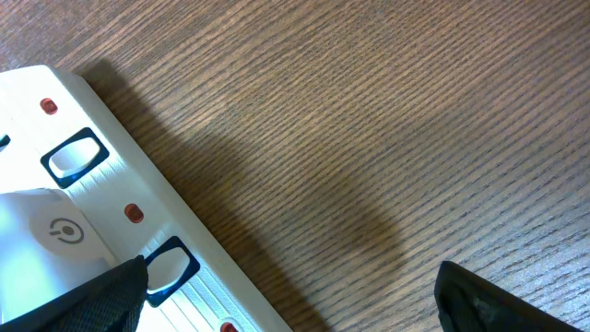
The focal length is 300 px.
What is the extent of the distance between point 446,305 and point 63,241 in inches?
4.71

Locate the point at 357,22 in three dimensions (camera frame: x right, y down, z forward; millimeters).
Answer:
(25, -54, 114)

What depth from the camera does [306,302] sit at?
11.7 centimetres

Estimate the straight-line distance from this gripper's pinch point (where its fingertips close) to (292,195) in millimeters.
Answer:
32

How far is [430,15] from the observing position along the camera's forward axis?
0.359 feet

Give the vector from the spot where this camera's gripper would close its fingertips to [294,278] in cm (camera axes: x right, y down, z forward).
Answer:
(0.1, 1.0, 2.3)

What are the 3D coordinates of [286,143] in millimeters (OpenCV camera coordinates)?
(-2, -8, 118)

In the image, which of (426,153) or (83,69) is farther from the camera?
(83,69)

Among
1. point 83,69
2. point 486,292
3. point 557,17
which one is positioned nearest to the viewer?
point 486,292

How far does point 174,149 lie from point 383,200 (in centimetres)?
8.7

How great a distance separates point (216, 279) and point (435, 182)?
0.086 m

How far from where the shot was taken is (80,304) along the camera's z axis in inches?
2.60

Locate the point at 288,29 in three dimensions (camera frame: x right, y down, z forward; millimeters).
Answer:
(-2, -53, 118)

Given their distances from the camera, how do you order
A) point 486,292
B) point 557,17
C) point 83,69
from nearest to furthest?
1. point 486,292
2. point 557,17
3. point 83,69

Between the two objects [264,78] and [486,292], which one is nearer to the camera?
[486,292]

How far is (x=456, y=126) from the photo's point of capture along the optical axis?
0.108m

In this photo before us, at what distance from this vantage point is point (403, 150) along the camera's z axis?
11.1 centimetres

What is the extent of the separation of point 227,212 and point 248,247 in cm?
1.7

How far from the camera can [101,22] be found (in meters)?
0.132

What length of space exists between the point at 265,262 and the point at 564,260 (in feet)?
0.351

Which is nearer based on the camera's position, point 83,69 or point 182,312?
point 182,312

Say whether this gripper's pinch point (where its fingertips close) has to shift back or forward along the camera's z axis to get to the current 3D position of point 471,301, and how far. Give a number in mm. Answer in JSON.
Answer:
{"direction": "back", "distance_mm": 19}

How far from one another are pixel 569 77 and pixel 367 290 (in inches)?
4.08

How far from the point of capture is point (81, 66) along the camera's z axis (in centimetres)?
13.3

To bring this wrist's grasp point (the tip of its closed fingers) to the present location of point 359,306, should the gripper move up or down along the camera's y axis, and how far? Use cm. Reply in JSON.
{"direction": "down", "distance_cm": 1.9}

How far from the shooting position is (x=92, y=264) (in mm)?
95

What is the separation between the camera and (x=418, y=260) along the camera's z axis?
11.0cm
